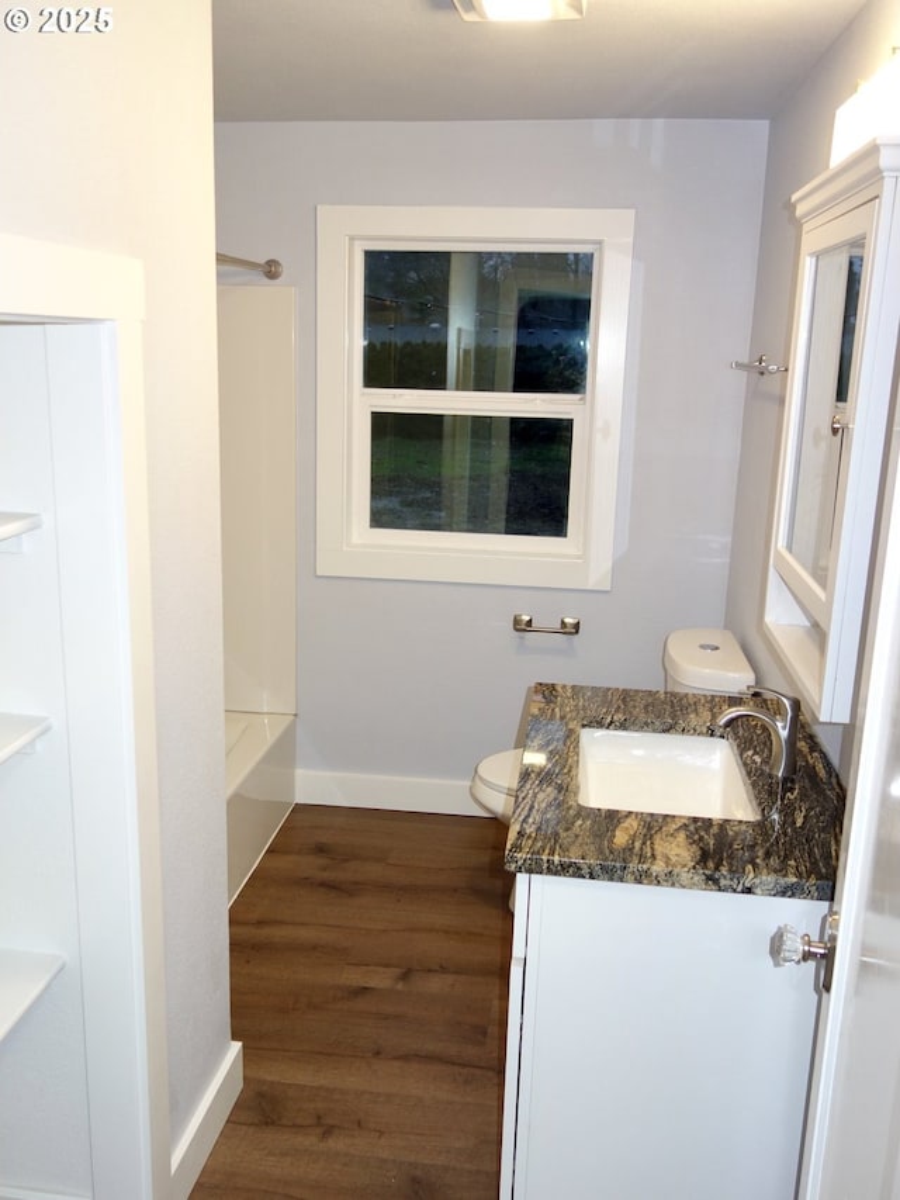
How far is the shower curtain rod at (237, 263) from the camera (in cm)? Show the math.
Endpoints: (215, 262), (283, 270)
Actual size ≈ 21.6 cm
Size in the image = √((283 - 215)² + (270 - 262)²) = 68 px
Focal length ≈ 1070 px
Depth = focal length · actual size / size in the image = 1070 · 21.6 / 68 = 339.9 cm
